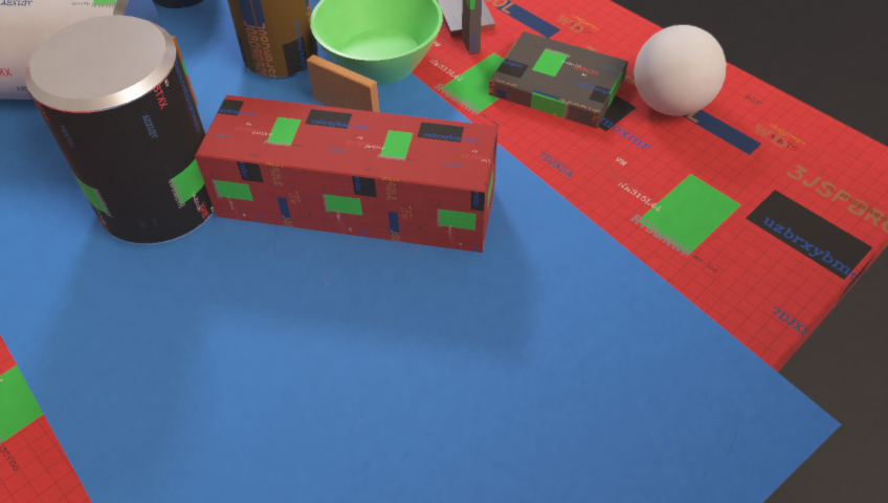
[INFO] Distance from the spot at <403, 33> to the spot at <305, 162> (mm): 185 millimetres
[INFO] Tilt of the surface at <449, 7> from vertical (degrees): 90 degrees
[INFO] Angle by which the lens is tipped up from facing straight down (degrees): 38 degrees
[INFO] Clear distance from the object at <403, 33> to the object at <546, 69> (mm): 45 millimetres
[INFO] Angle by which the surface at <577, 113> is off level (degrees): 89 degrees
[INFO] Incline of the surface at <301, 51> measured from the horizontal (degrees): 90 degrees
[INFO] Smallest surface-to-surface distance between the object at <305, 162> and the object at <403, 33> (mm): 63 millimetres
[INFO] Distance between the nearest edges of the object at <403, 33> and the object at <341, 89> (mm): 6 millimetres
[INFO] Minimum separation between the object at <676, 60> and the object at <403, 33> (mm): 130 millimetres
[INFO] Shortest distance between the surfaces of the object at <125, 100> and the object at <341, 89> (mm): 86 millimetres
